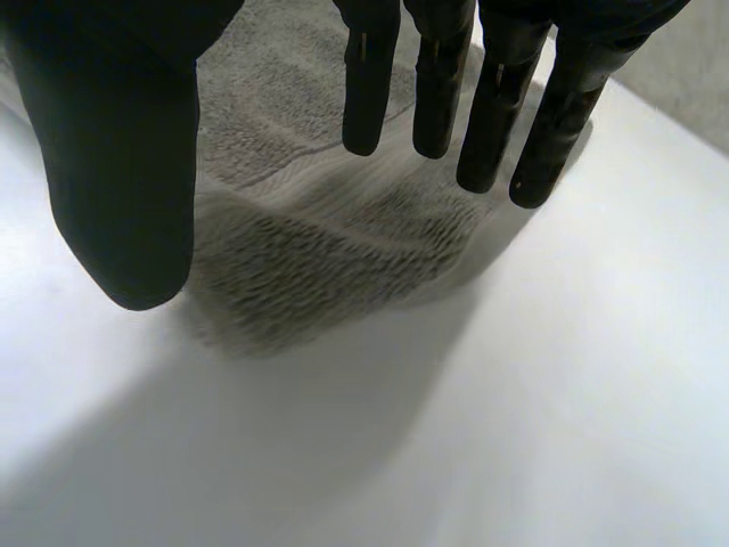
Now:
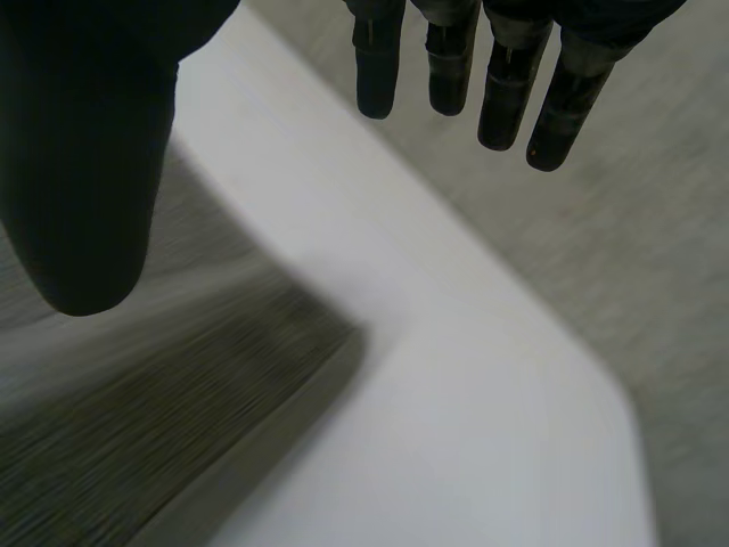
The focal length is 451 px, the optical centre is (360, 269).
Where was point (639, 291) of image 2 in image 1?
out of view
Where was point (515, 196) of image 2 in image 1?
[705, 20]
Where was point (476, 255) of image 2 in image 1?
[656, 104]
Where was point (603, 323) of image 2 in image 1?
out of view
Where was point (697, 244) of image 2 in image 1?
out of view
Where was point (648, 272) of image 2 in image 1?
out of view
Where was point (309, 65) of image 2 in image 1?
out of view
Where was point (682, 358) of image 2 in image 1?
out of view
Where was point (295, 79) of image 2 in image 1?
out of view
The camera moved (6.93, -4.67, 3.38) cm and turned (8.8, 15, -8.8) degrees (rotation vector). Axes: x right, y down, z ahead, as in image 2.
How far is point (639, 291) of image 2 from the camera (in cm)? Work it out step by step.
In image 1: out of view, so can't triangulate
Depth by eye ≈ 55.7 cm
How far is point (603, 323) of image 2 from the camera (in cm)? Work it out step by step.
In image 1: out of view, so can't triangulate
Depth by eye ≈ 58.5 cm
